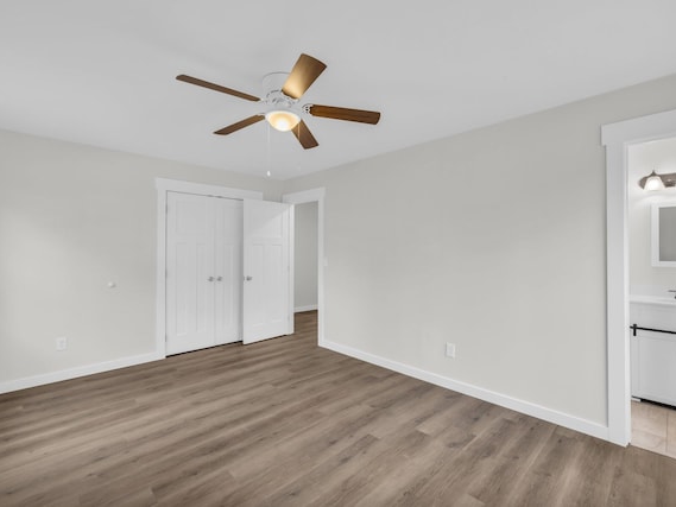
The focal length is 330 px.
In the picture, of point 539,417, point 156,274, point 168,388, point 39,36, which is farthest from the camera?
point 156,274

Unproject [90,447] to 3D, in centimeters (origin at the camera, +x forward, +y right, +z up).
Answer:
(225, -169, -132)

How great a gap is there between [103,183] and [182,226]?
933 millimetres

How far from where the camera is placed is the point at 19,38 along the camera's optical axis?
5.85ft

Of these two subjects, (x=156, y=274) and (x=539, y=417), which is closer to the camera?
(x=539, y=417)

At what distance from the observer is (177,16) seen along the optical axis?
5.28 ft

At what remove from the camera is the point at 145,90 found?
234cm

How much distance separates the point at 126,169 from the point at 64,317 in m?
1.72

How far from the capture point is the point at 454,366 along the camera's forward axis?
10.5 feet

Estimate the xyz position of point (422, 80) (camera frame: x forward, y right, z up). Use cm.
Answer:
(221, 57, 116)

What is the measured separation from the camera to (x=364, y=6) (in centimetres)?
155

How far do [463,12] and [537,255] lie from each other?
1.90m

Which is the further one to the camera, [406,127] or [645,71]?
[406,127]

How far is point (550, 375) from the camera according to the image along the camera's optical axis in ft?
8.55

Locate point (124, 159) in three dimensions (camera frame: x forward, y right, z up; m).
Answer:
(3.77, -2.45, 1.07)

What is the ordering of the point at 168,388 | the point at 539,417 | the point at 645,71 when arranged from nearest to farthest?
the point at 645,71 < the point at 539,417 < the point at 168,388

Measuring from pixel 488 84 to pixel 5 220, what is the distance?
14.2 ft

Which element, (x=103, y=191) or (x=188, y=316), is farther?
(x=188, y=316)

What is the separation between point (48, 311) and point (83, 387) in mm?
846

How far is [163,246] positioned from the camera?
406cm

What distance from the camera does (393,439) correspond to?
236 centimetres

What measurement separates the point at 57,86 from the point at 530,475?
13.1 ft

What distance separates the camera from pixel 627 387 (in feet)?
7.45
